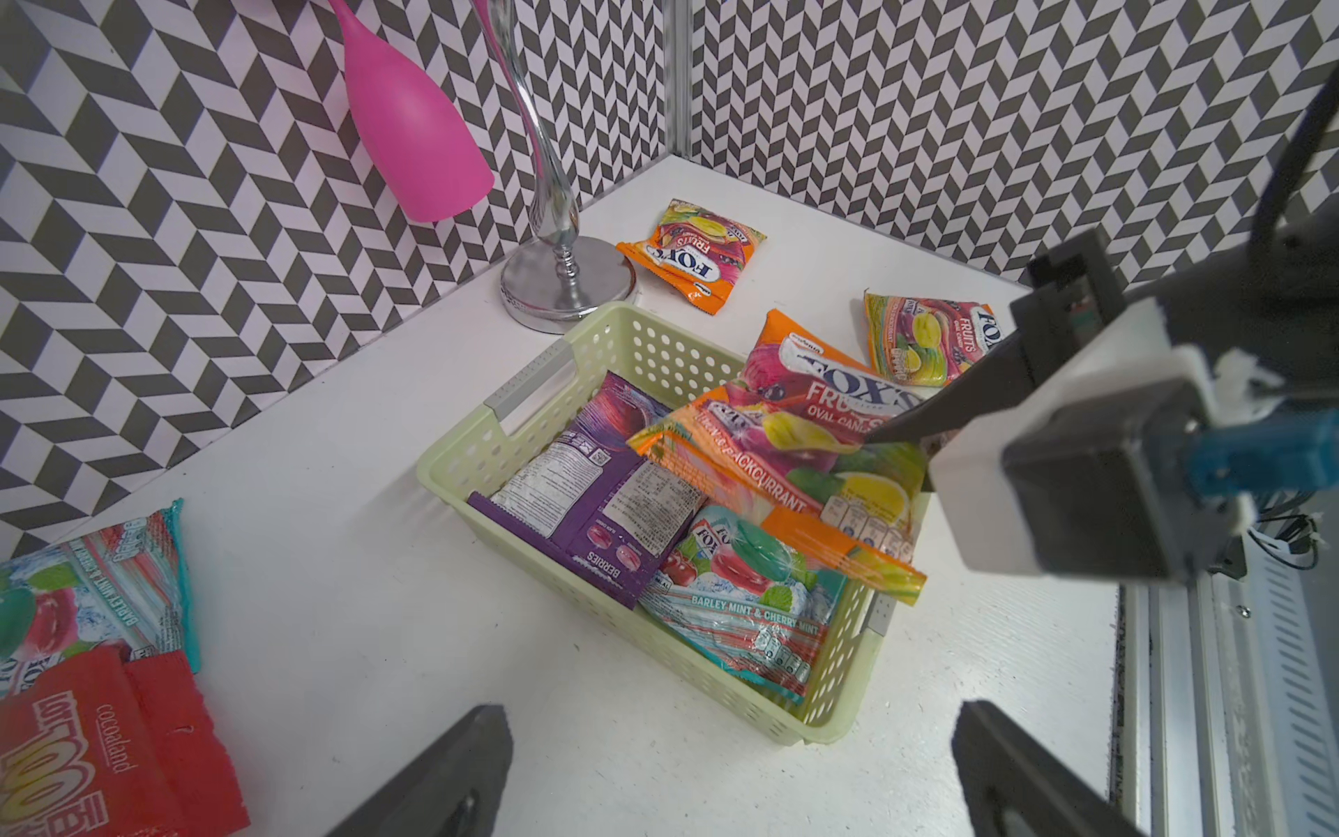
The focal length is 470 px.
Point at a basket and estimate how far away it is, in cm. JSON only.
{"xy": [625, 341], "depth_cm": 44.5}
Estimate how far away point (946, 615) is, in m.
0.355
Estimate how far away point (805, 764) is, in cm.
29.4
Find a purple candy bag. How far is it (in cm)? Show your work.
Location: (597, 507)
Edges: (551, 444), (682, 532)
Size in the image = sqrt((682 - 551)^2 + (532 - 444)^2) = 158 px
True size ≈ 12.3 cm
Depth = focal length * true size / size in the image = 470 * 12.3 / 158 = 36.6 cm
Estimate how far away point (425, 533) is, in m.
0.368
